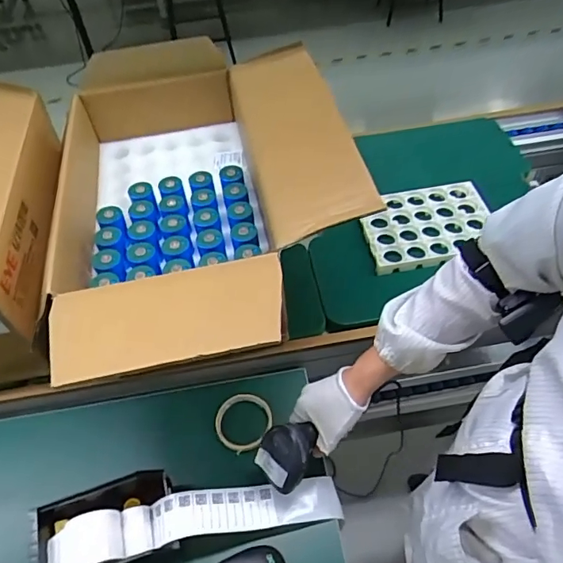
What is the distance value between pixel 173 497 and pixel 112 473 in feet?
0.55

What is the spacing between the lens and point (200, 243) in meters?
0.70

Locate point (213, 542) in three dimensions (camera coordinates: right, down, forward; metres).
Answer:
(-0.090, 0.347, 0.641)

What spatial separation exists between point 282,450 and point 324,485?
0.409 ft

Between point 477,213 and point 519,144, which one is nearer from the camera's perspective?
point 477,213

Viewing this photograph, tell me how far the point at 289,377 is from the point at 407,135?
64.3 cm

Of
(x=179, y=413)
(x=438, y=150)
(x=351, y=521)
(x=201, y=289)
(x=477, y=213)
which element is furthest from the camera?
(x=351, y=521)

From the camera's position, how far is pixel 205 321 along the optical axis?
2.088 feet

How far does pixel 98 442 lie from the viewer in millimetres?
767

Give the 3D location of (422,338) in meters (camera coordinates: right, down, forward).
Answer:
(0.165, 0.067, 0.566)

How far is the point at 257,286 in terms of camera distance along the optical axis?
2.056ft

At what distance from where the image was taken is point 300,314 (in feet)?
2.62

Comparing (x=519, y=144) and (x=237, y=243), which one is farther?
(x=519, y=144)

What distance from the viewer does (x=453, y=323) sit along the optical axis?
22.27 inches

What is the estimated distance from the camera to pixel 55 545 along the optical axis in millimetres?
607

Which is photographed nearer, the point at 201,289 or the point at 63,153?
the point at 201,289

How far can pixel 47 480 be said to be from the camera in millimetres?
753

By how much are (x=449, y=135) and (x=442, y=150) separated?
0.126 ft

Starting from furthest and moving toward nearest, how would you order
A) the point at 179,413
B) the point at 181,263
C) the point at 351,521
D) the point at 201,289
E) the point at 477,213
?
the point at 351,521, the point at 477,213, the point at 179,413, the point at 181,263, the point at 201,289

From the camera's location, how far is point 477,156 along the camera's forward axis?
112.1 centimetres

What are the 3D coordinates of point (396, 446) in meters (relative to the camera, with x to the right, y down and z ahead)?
(0.308, 0.444, 1.296)

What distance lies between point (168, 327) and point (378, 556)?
3.434 ft

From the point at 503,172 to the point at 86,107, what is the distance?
927mm
